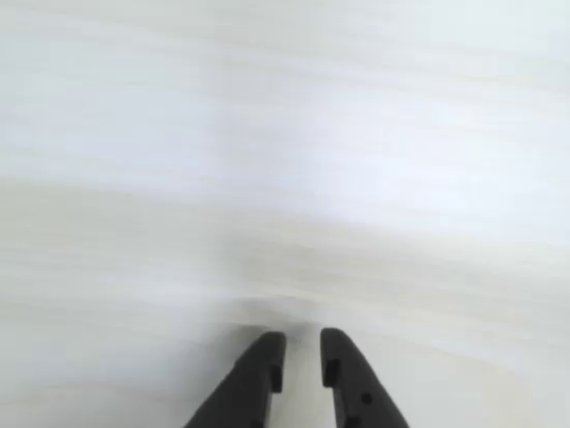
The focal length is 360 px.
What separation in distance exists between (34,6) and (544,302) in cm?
20.1

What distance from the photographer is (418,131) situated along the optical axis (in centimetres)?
12.9

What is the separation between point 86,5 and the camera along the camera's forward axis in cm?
11.9

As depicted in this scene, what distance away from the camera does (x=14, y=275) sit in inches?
4.49

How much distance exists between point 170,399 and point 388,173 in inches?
4.24

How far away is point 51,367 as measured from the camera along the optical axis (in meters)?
0.114

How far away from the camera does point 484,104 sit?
132 mm

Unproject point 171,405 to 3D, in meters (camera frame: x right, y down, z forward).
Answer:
(-0.039, 0.066, 0.118)

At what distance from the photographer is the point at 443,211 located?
12.9 centimetres

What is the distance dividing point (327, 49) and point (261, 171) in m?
0.046

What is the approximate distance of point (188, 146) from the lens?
0.121 m

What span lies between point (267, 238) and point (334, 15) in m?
0.079

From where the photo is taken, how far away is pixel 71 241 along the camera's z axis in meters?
0.116

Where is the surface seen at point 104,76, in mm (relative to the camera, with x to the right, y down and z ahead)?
(-61, -46, 119)

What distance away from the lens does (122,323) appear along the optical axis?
0.385 feet

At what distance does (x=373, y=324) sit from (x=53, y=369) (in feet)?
0.364

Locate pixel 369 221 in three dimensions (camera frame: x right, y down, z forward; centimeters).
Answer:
(2.9, 0.3, 12.7)

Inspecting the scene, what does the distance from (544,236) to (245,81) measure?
0.115m
